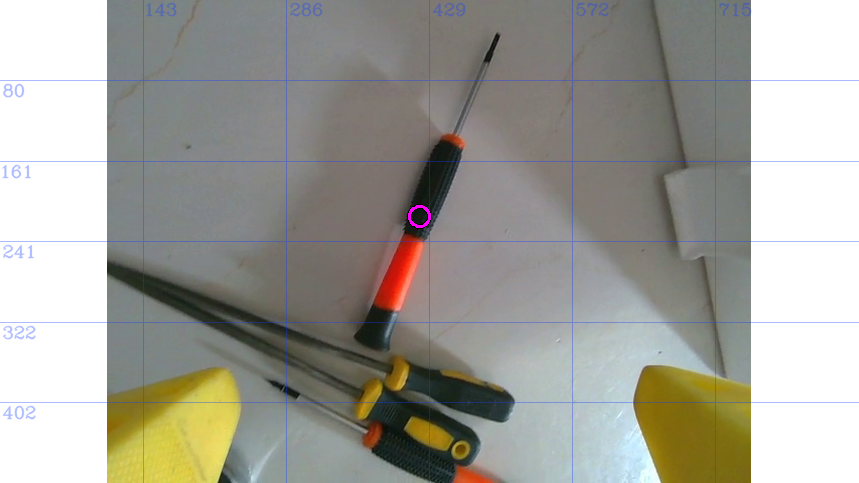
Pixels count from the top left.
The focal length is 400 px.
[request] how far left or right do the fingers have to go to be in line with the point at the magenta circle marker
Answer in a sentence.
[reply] The left-right offset of the point at the magenta circle marker with respect to the end effector is 0.6 cm left.
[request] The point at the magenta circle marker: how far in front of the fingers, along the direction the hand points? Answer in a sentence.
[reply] Projected onto the approach axis, the distance from the fingertips to the point at the magenta circle marker comes to 8.3 cm.
